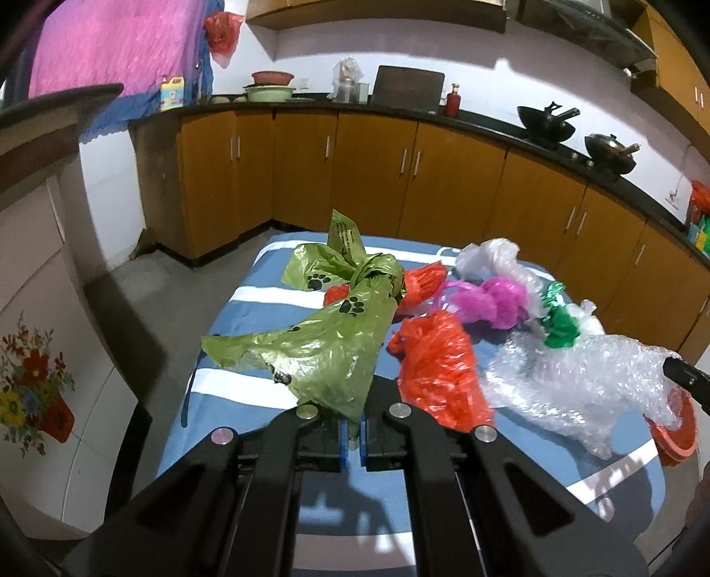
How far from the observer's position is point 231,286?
1151 mm

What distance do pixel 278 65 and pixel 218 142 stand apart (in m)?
1.214

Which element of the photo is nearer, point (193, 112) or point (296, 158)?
point (193, 112)

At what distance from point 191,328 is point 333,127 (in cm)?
106.7

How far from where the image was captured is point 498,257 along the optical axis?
0.307 m

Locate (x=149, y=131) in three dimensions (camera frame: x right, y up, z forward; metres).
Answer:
(-0.984, 0.751, 0.868)

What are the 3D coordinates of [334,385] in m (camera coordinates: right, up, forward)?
(-0.006, -0.029, 0.077)

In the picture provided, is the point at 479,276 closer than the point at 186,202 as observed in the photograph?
Yes

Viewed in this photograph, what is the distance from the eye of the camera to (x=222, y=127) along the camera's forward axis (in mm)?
956

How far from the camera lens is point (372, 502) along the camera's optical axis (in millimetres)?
147

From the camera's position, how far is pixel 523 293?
0.825 ft

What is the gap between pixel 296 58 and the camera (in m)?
1.466

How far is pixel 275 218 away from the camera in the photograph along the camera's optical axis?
1.532 metres

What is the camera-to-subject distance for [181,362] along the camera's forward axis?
779 millimetres

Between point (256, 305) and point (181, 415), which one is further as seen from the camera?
point (256, 305)

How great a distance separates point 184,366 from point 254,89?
1693 millimetres

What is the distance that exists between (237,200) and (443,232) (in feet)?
3.320

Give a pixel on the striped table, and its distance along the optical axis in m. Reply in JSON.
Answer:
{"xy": [249, 377], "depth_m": 0.223}

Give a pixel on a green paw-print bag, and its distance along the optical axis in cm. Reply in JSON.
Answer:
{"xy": [329, 342], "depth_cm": 8.5}
